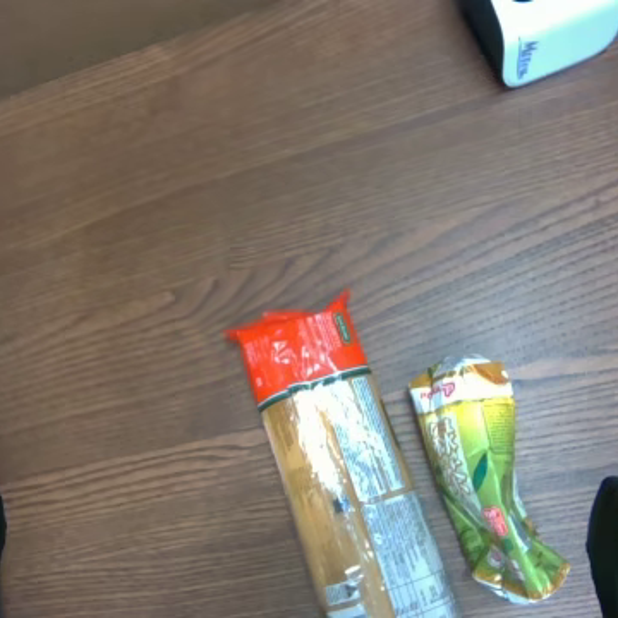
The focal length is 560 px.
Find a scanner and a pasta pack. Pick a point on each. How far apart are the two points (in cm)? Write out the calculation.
Scanner: at (543, 31), depth ≈ 39.1 cm
Pasta pack: at (335, 464), depth ≈ 35.0 cm
Difference in the image plane ≈ 33.0 cm
Depth difference = 39.1 − 35.0 = 4.1 cm
Total distance = √(difference in the image plane² + depth difference²) = √(33.0² + 4.1²) = 33.3 cm
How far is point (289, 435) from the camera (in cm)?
36.7
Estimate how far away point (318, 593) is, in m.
0.347
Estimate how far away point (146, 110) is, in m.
0.517
